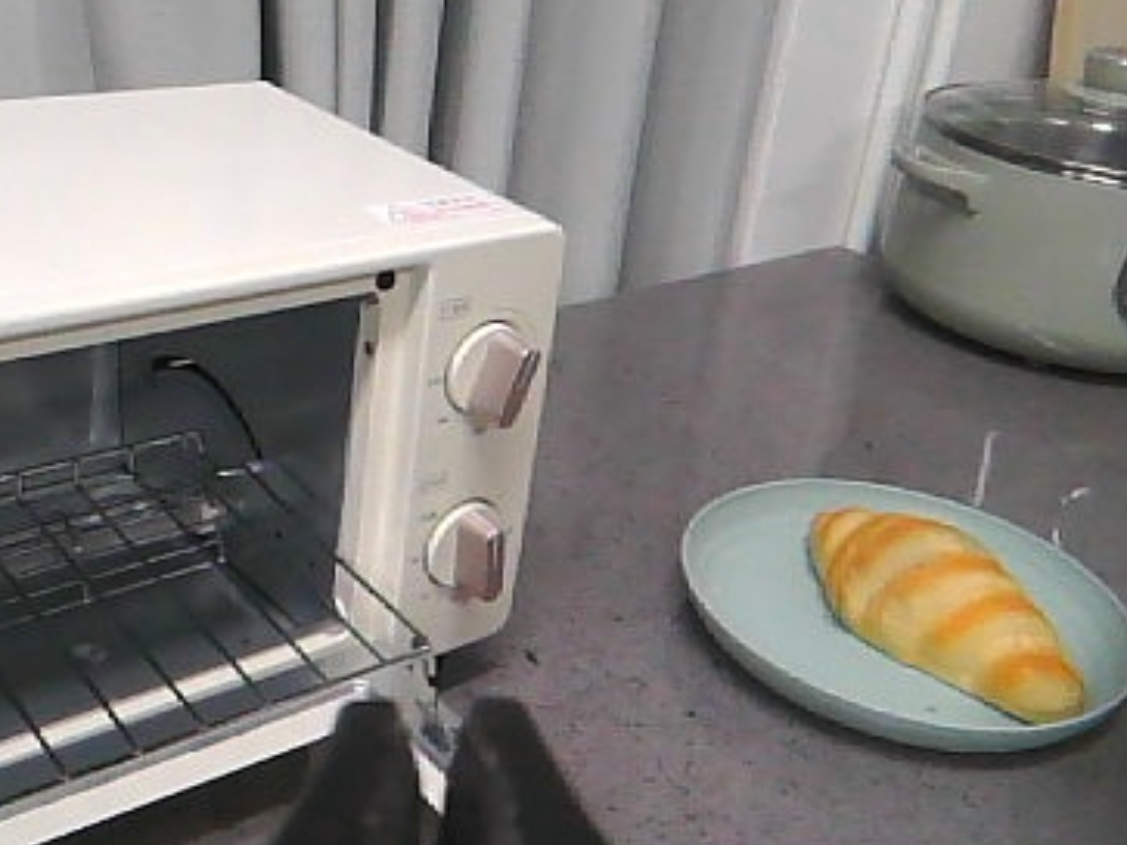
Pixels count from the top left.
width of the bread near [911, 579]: 6.2 centimeters
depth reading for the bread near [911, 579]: 66.9 centimeters
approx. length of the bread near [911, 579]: 12.8 centimeters
